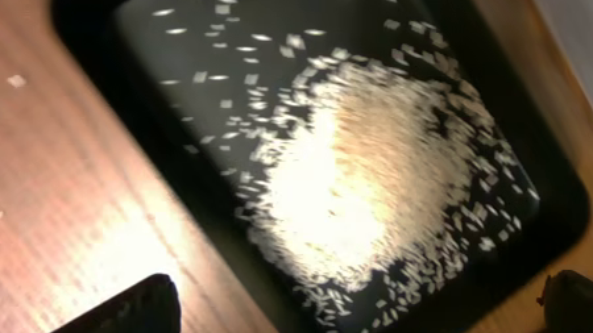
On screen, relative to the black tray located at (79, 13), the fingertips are lower.
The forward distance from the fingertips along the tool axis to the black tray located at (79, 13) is 15.2 centimetres.
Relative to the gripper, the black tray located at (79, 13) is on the left.
